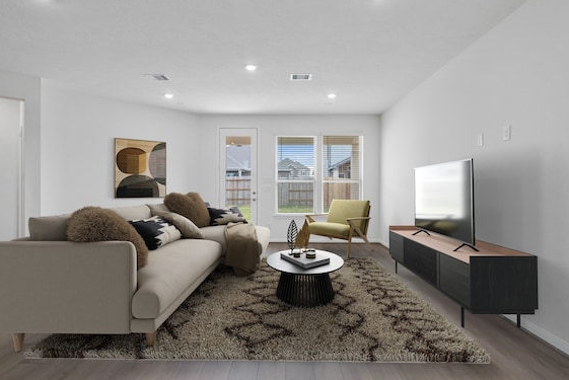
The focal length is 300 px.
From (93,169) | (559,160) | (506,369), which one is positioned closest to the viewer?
(506,369)

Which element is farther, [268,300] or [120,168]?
[120,168]

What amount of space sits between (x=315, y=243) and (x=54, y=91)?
4.81 metres

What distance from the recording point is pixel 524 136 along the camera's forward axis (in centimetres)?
226

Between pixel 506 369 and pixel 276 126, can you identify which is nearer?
pixel 506 369

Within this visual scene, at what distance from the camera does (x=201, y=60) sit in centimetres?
337

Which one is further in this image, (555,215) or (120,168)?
(120,168)

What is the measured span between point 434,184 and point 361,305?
1464 mm

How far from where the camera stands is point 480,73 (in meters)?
2.81

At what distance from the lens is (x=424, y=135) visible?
3.94 meters

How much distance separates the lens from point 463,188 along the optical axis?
8.25 ft

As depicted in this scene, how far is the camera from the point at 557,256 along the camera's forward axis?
197cm

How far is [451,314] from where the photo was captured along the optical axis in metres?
2.40

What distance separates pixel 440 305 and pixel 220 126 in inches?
190

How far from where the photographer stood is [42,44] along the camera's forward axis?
304cm

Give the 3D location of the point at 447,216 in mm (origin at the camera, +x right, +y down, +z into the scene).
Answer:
(1530, 250, 2768)

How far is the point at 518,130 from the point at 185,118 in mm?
5162

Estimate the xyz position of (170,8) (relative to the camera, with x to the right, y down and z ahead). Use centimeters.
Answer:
(-91, -145, 242)

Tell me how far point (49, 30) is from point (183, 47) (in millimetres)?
1169

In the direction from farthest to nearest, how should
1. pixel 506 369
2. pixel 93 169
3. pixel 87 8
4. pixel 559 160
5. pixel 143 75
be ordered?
pixel 93 169, pixel 143 75, pixel 87 8, pixel 559 160, pixel 506 369

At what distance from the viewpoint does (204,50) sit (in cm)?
312

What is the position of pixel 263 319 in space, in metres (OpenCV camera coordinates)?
(-0.16, 1.00, 2.24)

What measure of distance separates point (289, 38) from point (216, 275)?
2624 mm
